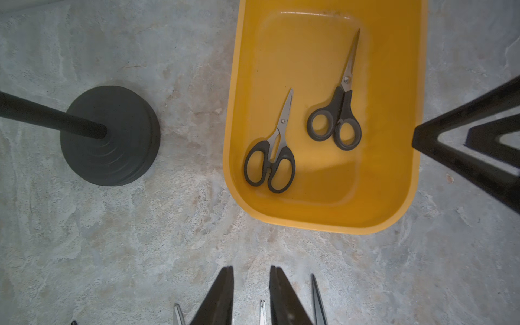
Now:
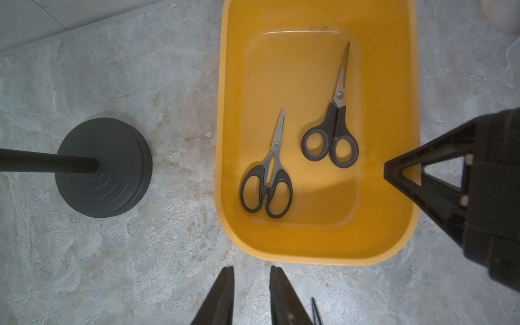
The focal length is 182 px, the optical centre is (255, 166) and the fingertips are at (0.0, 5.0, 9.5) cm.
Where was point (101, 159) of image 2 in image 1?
[109, 125]
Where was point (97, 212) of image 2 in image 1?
[102, 179]
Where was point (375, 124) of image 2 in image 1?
[381, 109]
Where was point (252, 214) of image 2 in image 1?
[254, 187]
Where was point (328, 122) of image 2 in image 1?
[334, 104]
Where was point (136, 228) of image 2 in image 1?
[141, 198]
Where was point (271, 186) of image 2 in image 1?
[275, 162]
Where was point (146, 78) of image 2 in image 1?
[158, 50]
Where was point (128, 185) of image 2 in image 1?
[135, 154]
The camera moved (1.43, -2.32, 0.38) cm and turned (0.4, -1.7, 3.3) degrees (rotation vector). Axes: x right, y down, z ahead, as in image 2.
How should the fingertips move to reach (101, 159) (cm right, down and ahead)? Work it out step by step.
Match in image 1: (109, 125)
Lens distortion: small, but non-square pixels can throw off triangulation
Depth by eye: about 20.0 cm
Right of the camera = (x - centre x) * depth / focal length = (101 - 255) * 20.0 / 182 = -16.9 cm
Down from the camera = (y - centre y) * depth / focal length = (159 - 166) * 20.0 / 182 = -0.8 cm
From the fingertips = (right, down, depth) - fingertips = (-16.9, -0.8, 20.0) - (0.0, 5.0, 9.5) = (-16.9, -5.8, 10.5) cm
Between the fingers? no
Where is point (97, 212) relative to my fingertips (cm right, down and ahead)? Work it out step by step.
Match in image 1: (102, 179)
Lens distortion: small, but non-square pixels can throw off triangulation
Depth by eye: about 20.2 cm
Right of the camera: about -17.6 cm
Down from the camera: about 4.8 cm
From the fingertips = (right, down, depth) - fingertips = (-17.6, 4.8, 20.2) - (0.0, 5.0, 9.5) = (-17.6, -0.2, 10.7) cm
Between the fingers? no
